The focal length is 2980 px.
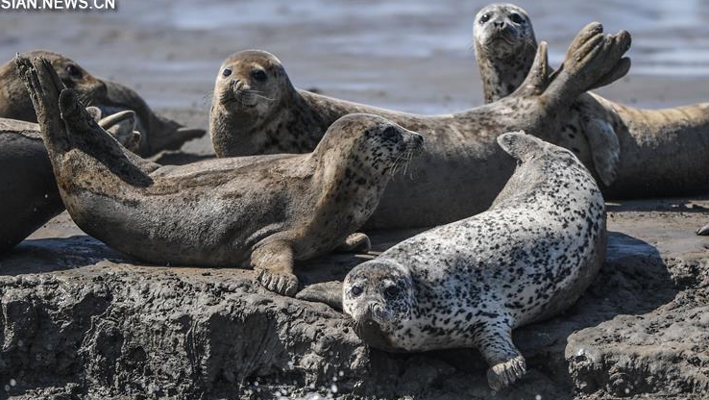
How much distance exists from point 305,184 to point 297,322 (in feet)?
4.43

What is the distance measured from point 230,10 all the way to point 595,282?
32.1 m

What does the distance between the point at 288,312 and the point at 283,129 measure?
351 centimetres

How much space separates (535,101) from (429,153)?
150cm

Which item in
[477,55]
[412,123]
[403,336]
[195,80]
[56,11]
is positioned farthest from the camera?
[56,11]

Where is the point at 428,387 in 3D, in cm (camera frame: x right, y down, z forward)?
(32, 80, 1279)

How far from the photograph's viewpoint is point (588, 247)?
1381 centimetres

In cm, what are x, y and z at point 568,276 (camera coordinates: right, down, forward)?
(97, 35, 1347)

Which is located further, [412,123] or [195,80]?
[195,80]

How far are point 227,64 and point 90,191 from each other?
1955 mm

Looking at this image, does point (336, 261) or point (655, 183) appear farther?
point (655, 183)

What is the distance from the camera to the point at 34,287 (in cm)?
1390

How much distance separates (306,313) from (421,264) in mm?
568

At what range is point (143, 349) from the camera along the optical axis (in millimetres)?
13431

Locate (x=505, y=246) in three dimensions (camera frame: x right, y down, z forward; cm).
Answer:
(68, 21, 1330)

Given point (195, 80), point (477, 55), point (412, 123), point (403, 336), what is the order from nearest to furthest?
point (403, 336)
point (412, 123)
point (477, 55)
point (195, 80)

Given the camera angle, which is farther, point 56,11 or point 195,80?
point 56,11

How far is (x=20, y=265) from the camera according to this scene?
47.3 ft

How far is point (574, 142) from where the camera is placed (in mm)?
17856

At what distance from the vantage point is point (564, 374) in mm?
12650

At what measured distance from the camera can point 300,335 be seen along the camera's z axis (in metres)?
12.9

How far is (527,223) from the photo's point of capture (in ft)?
44.8

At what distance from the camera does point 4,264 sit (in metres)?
14.4
